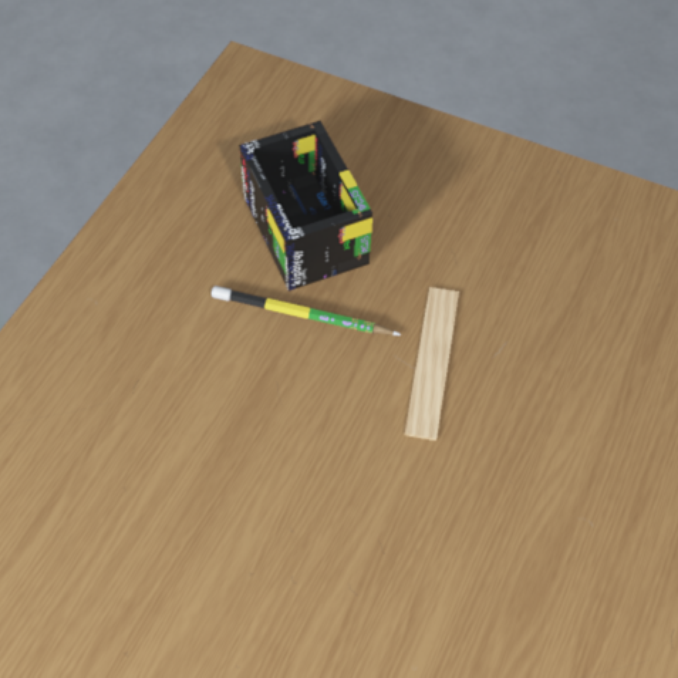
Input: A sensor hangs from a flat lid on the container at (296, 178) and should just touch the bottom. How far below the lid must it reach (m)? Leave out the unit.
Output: 0.055
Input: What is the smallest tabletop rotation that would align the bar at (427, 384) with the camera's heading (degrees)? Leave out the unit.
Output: 9
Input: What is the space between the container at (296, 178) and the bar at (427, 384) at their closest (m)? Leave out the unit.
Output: 0.051
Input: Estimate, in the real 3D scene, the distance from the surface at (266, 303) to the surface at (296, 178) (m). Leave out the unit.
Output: 0.122
